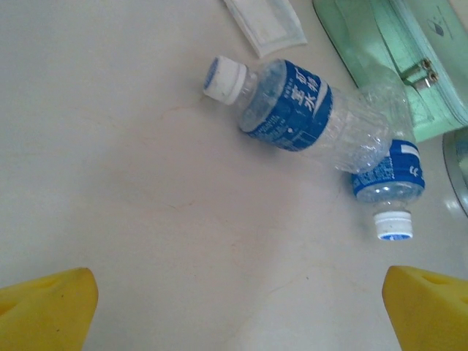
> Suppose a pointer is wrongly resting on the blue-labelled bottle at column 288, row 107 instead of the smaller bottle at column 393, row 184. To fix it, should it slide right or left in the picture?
right
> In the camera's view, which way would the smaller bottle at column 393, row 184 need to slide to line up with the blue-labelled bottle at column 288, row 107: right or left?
left
